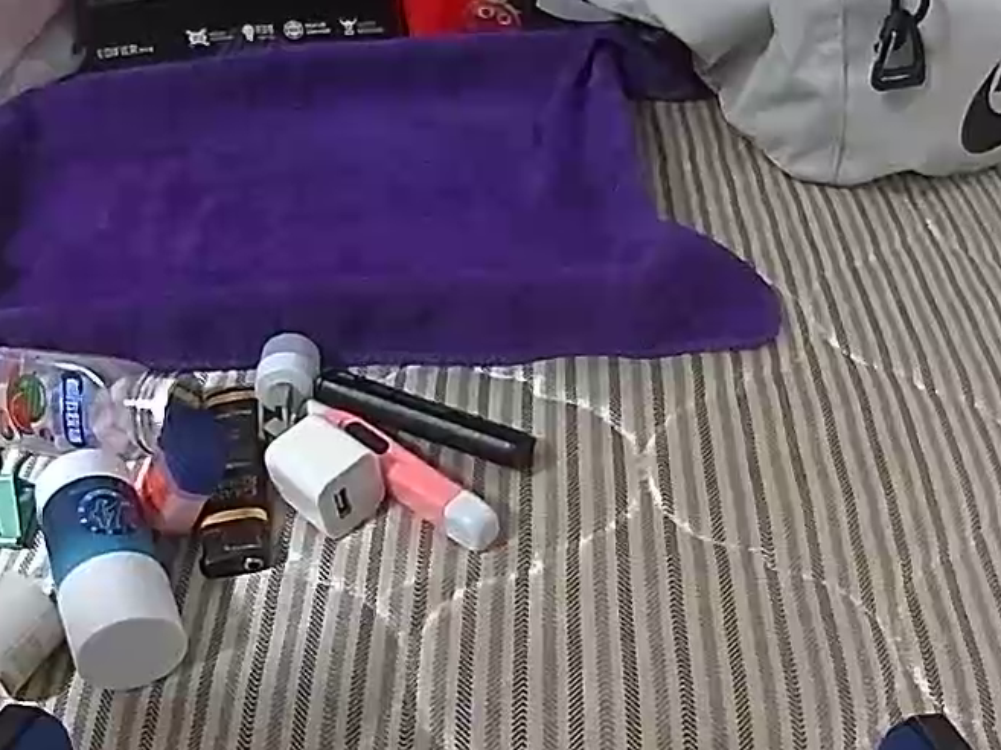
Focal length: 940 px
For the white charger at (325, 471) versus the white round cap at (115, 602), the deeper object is the white charger.
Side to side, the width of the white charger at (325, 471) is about 4.0 centimeters.
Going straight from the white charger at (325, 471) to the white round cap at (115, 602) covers 7.8 centimeters.
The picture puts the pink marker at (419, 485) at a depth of 30.1 centimeters.
